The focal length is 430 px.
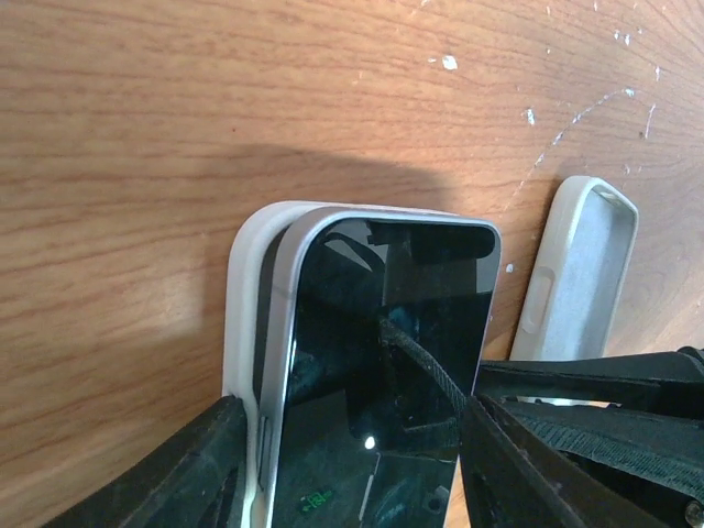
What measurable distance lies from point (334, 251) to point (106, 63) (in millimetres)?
51

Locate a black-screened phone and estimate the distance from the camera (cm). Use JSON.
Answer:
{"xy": [380, 352], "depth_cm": 10.1}

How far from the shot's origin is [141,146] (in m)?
0.077

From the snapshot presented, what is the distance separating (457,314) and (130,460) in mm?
84

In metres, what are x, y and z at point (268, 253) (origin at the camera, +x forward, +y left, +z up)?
(0.088, 0.016, 0.002)

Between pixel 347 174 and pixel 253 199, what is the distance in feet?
0.086

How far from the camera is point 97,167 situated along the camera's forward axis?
0.073 meters

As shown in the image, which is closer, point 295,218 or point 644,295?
point 295,218

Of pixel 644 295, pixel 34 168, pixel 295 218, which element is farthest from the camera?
pixel 644 295

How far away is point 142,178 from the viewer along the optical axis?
0.078m

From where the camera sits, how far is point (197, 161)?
0.083 m

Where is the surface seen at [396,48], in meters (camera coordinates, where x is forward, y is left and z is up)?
(0.109, -0.012, 0.055)

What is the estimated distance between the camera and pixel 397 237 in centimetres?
9.7

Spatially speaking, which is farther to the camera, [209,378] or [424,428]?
[424,428]

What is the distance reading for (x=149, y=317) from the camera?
8.3 centimetres

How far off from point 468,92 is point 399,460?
108mm

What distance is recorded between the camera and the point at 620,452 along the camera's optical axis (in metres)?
0.116

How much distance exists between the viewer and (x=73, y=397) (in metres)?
0.078

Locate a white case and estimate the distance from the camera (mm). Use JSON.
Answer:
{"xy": [244, 319], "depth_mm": 89}
